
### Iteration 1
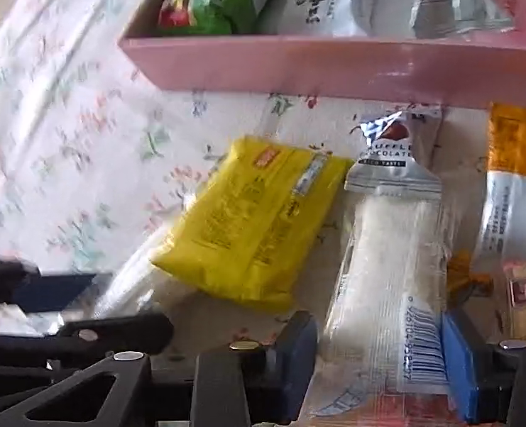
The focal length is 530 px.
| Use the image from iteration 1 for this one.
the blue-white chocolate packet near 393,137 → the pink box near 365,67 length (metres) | 0.04 |
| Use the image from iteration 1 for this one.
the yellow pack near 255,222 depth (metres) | 0.21 |

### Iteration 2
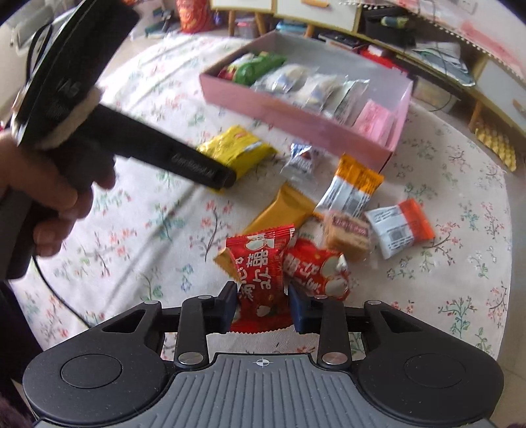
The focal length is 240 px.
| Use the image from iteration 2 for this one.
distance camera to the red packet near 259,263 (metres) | 0.13 |
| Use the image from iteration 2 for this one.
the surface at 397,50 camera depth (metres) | 0.67 |

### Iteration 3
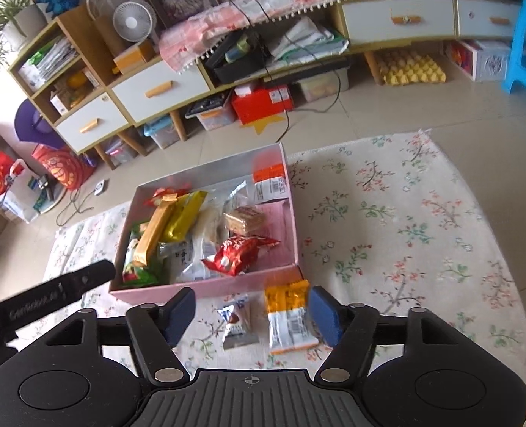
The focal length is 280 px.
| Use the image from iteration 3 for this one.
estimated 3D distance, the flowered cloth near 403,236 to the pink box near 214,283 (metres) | 0.22 |
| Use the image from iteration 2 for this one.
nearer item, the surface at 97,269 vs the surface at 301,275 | surface at 301,275 |
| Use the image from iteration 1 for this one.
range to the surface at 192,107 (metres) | 0.30 |
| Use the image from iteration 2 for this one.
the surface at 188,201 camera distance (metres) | 0.24 |
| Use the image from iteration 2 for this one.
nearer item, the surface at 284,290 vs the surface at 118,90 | surface at 284,290 |
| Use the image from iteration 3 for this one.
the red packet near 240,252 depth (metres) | 0.28 |
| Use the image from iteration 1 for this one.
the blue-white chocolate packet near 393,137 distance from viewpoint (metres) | 0.21 |
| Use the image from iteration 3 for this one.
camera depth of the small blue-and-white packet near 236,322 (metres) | 0.28 |
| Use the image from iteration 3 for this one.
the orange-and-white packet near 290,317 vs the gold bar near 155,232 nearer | orange-and-white packet |
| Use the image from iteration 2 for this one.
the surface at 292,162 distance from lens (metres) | 0.23 |
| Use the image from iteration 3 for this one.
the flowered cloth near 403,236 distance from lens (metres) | 0.29 |
